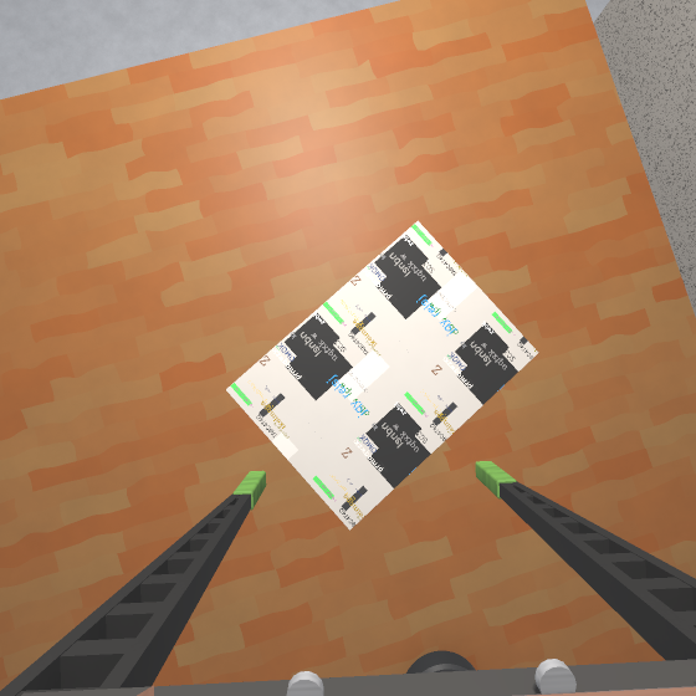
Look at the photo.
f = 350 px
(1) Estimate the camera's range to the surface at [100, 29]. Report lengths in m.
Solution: About 1.218 meters.
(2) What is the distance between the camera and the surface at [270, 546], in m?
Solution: Depth: 0.382 meters.
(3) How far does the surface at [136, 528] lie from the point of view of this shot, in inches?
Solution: It's about 14.9 inches away.
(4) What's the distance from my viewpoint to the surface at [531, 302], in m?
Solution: That's 0.407 meters.
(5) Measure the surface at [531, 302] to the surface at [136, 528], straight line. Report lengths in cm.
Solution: About 51.5 centimeters.
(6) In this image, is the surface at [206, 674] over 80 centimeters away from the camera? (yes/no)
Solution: No
